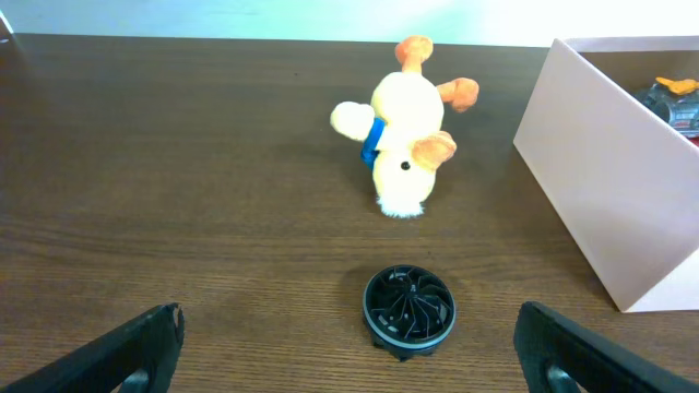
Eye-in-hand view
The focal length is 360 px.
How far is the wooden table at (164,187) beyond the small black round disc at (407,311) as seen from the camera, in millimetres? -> 104mm
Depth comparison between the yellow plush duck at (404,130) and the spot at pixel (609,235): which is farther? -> the yellow plush duck at (404,130)
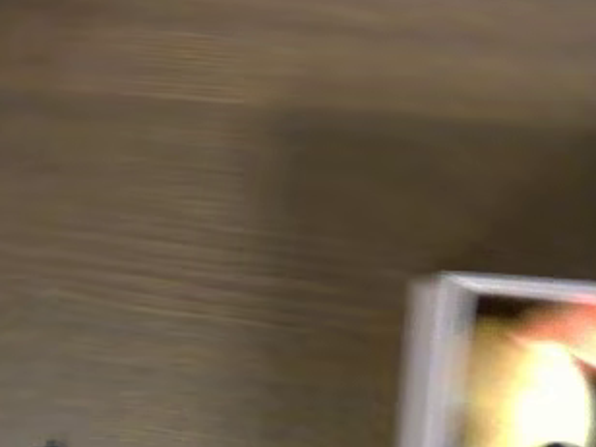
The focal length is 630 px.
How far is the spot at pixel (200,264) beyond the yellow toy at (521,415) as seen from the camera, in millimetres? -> 91mm
